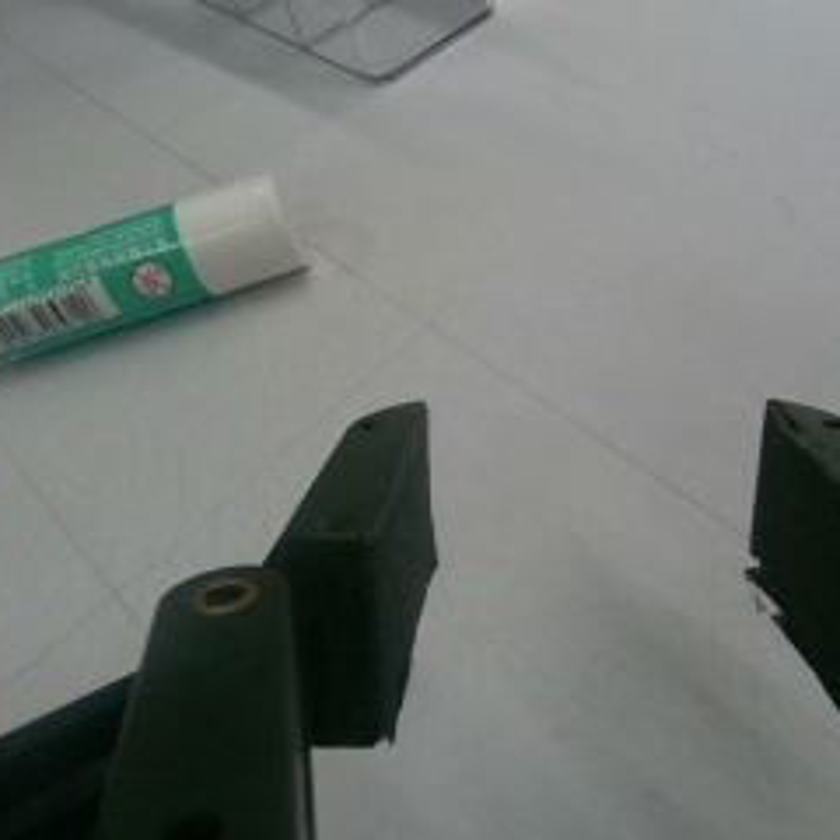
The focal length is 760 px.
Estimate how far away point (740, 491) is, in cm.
15.6
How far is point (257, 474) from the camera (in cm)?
17.2
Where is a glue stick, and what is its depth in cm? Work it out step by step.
Pixel: (148, 264)
Opposite edges: (80, 235), (110, 328)
Apparent size = √((110 − 80)² + (328 − 235)²) = 98 px
True size ≈ 2.3 cm
Distance from the camera = focal length × true size ÷ apparent size = 760 × 2.3 ÷ 98 = 17.8 cm
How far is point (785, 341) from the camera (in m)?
0.176
